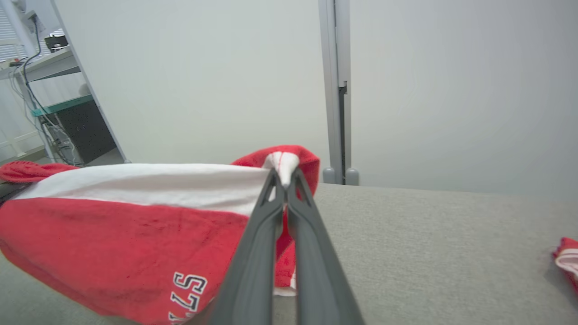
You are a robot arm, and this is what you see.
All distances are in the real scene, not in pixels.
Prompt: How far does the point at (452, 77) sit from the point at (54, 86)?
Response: 279.8 centimeters.

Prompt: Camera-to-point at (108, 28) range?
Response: 73.2 centimeters.

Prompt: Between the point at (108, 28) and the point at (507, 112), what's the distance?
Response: 119.0 centimeters.

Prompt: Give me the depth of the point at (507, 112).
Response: 46.9 centimeters.

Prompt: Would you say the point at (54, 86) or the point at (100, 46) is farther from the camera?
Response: The point at (54, 86).

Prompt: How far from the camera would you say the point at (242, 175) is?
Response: 12.9 centimeters.

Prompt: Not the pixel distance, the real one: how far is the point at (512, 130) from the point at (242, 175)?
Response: 64.8 centimeters.

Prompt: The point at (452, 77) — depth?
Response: 47.8 centimeters.

